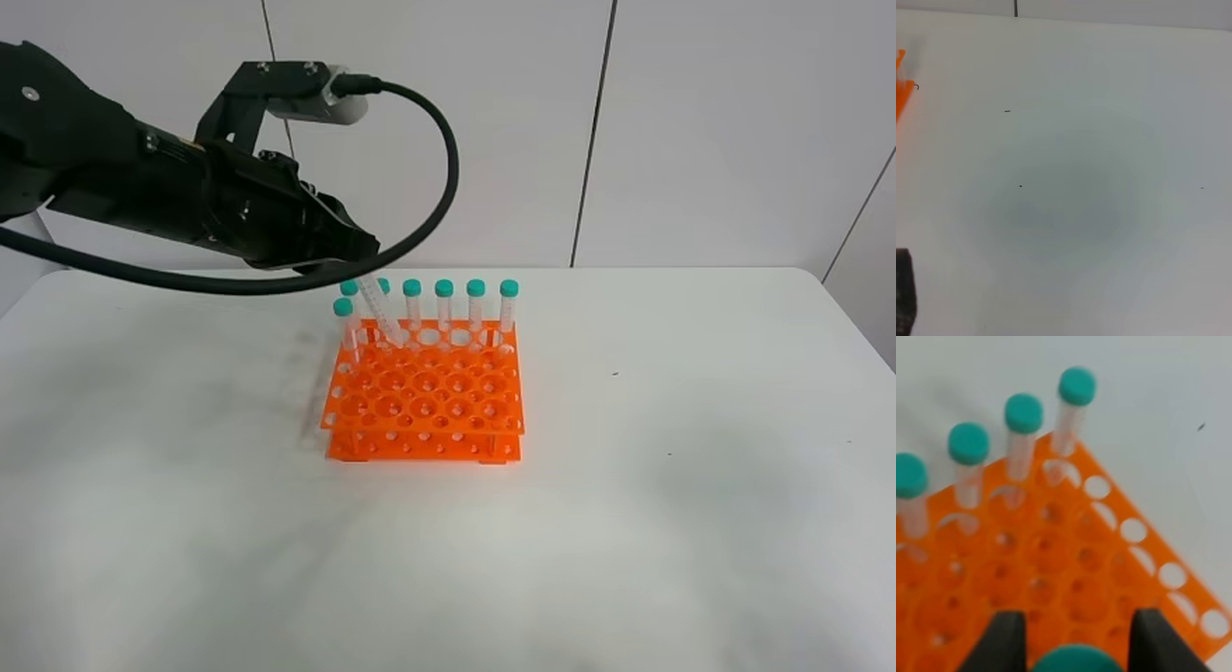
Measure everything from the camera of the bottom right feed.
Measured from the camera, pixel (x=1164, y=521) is 16.8 in away.
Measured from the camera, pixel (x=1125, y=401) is 18.7 in away.
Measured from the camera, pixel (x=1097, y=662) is 4.1 in away.
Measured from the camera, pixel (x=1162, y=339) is 20.3 in away.
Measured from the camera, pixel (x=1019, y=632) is 4.4 in away.
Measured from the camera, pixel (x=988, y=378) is 18.2 in away.
